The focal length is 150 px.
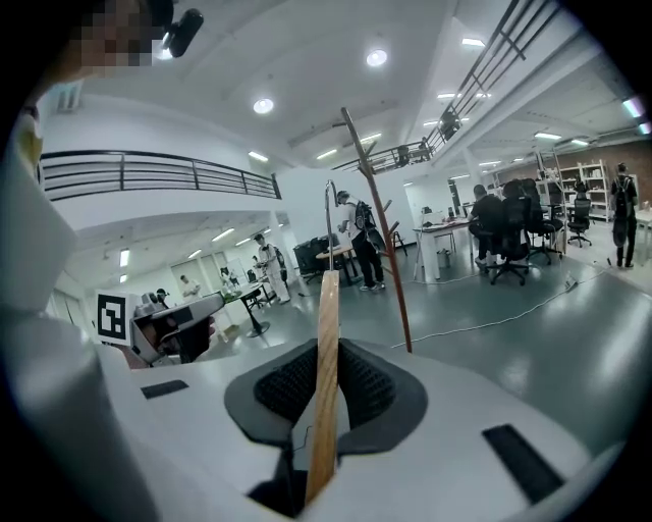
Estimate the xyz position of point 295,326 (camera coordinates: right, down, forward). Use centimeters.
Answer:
(-52.1, 99.2, 227.3)

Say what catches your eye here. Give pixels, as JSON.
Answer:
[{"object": "coat stand", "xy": [384, 229]}]

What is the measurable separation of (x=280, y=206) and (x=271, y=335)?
437.8 centimetres

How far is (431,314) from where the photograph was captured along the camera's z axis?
1511 mm

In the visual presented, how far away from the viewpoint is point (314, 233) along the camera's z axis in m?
5.186

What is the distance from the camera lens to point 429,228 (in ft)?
6.792

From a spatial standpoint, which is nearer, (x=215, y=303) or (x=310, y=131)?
(x=215, y=303)

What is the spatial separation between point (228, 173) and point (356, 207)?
3.659m

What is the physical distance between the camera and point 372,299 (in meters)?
2.370

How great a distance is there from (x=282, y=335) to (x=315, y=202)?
4238 mm

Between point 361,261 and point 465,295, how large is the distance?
5.348 feet

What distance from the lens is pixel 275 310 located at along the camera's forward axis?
3.166 metres

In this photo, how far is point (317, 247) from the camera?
4.515 metres

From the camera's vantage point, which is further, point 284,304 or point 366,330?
point 284,304

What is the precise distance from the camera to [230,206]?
10.676 ft

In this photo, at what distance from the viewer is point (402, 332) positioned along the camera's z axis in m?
1.440

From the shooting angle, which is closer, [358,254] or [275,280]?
[358,254]

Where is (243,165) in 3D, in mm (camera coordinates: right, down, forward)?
(-2803, -3201, 4188)
